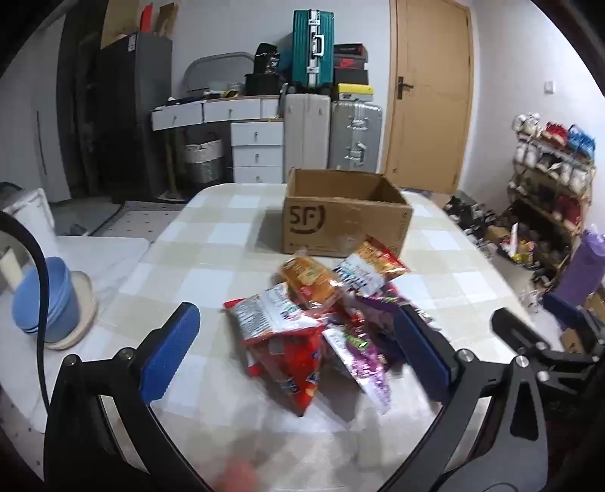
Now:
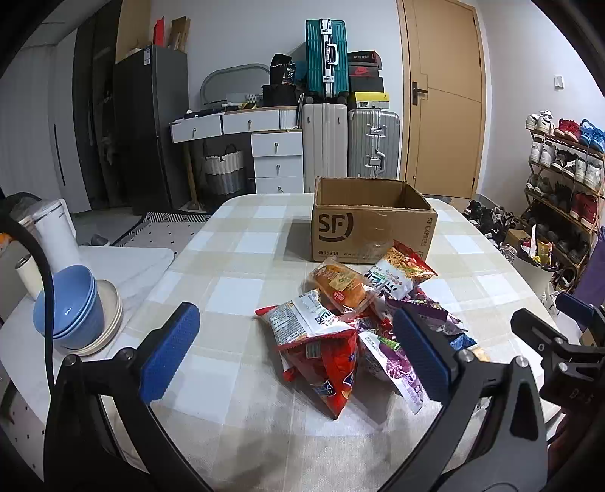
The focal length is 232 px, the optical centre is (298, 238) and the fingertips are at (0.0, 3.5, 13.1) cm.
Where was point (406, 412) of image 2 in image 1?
[375, 411]
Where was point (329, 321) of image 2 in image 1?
[295, 317]
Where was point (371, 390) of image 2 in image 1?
[336, 388]
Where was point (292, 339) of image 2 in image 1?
[257, 334]
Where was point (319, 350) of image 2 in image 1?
[283, 346]
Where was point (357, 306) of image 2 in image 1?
[324, 302]
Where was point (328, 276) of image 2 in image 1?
[297, 270]
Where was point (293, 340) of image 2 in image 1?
[258, 334]
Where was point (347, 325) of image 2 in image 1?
[314, 321]
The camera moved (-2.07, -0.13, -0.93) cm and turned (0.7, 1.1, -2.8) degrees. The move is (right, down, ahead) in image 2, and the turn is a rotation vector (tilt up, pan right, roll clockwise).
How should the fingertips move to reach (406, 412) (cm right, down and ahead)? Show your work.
In image 1: (375, 411)
Lens distortion: too large to triangulate
Estimated depth ≈ 18.6 cm
Right of the camera ≈ 12.2 cm
Down from the camera ≈ 19.7 cm
Offset = (right, down, depth) - fingertips = (12.2, 19.7, 18.6) - (0.0, 3.5, 13.1) = (12.2, 16.2, 5.5) cm
Would the fingertips close on that exact spot? no
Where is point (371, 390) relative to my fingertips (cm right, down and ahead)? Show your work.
In image 1: (336, 388)
Lens distortion: too large to triangulate
Estimated depth ≈ 22.4 cm
Right of the camera ≈ 8.7 cm
Down from the camera ≈ 18.1 cm
Offset = (right, down, depth) - fingertips = (8.7, 18.1, 22.4) - (0.0, 3.5, 13.1) = (8.7, 14.6, 9.3) cm
Would the fingertips close on that exact spot? no
